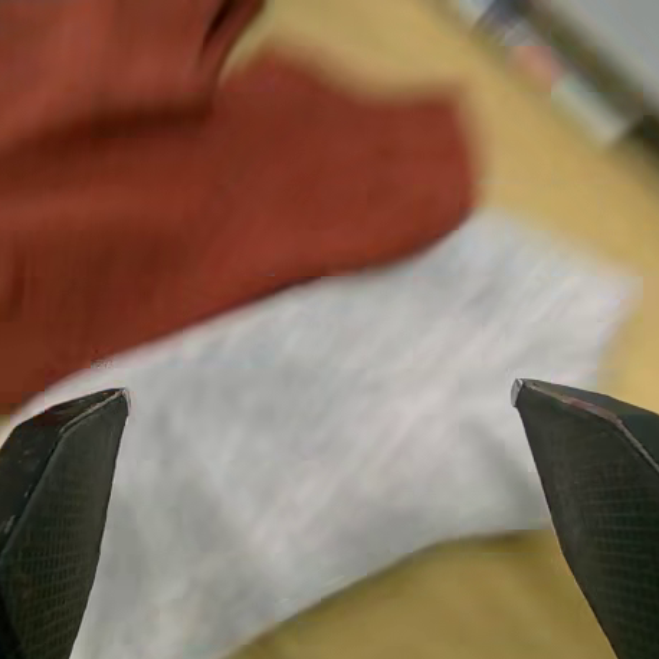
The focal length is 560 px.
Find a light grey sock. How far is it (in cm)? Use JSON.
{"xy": [324, 432], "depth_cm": 15.5}
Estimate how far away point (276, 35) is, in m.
0.211
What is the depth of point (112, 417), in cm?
9.9
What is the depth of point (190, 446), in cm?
14.9
